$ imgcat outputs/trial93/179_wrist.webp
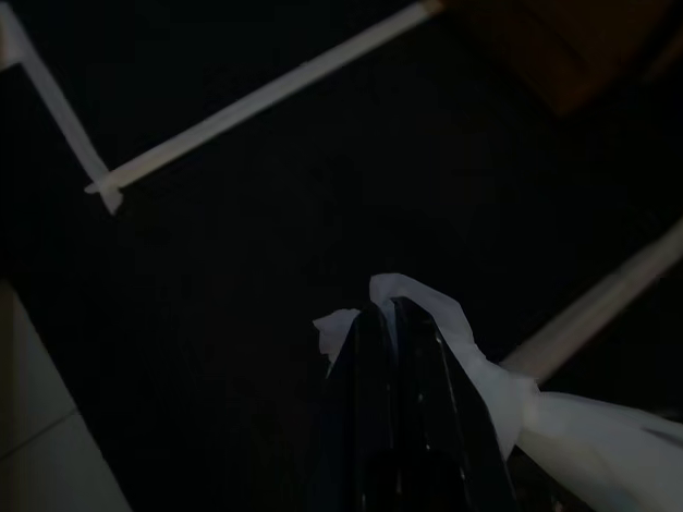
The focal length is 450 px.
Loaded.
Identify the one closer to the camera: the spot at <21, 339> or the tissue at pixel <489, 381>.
the tissue at pixel <489, 381>
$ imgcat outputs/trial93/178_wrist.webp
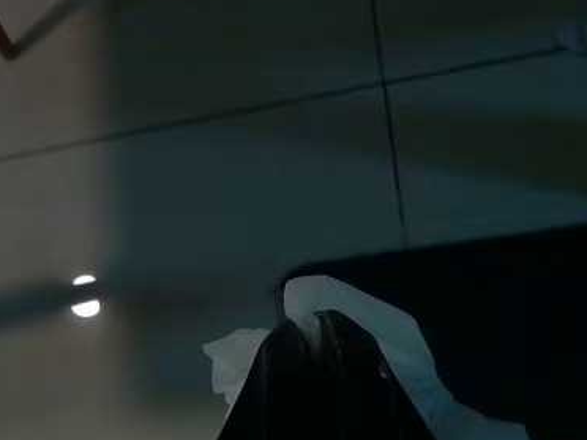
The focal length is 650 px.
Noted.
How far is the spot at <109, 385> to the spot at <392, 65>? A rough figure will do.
525 millimetres
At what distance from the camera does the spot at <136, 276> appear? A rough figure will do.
802 millimetres
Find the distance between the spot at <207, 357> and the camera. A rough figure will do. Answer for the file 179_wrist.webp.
652 millimetres
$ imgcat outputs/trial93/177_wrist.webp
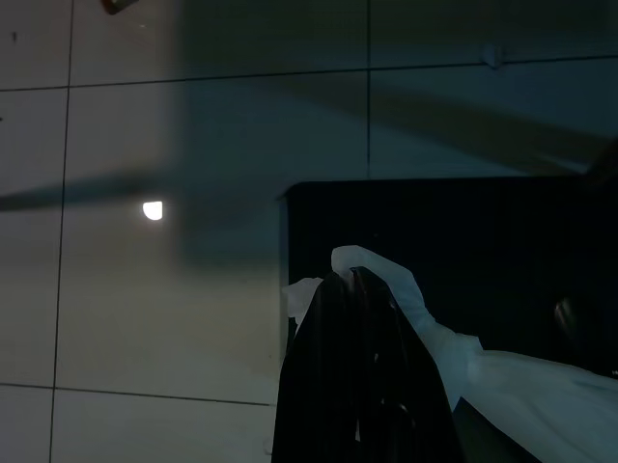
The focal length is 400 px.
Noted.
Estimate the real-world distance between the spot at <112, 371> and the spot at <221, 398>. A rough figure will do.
221 millimetres
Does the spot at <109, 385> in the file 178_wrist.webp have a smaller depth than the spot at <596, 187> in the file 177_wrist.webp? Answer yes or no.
no
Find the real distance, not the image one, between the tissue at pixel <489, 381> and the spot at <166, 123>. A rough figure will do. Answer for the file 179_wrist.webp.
770 millimetres
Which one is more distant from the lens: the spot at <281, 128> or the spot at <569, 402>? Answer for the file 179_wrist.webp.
the spot at <281, 128>
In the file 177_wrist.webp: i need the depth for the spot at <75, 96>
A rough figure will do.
775 millimetres
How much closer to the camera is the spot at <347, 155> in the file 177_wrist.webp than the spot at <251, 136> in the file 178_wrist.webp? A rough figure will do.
133 millimetres
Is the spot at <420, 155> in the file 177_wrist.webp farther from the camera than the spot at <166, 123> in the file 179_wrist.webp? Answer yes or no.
no
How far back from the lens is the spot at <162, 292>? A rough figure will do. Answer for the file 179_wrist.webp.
681 millimetres
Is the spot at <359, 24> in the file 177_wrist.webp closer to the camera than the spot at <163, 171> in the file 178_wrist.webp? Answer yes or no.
yes
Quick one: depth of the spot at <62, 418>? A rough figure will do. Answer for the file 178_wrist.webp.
789 millimetres
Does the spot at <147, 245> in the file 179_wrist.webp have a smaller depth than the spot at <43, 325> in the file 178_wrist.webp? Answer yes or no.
yes
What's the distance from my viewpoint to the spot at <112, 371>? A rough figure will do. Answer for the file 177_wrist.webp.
728 millimetres
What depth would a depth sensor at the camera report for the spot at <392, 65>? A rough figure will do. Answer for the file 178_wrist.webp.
781 millimetres
